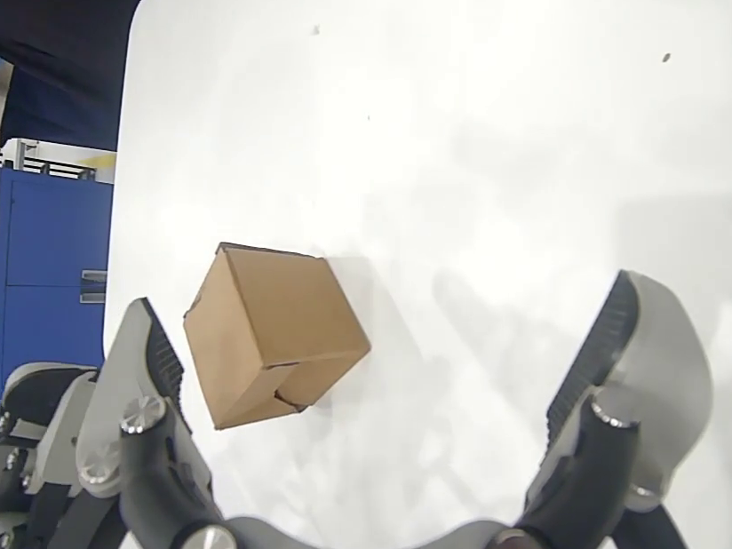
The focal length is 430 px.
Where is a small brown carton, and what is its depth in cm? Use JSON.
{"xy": [274, 345], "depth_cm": 23.3}
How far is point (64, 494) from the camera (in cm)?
18.9
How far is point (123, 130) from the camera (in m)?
0.68
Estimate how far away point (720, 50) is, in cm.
16.2
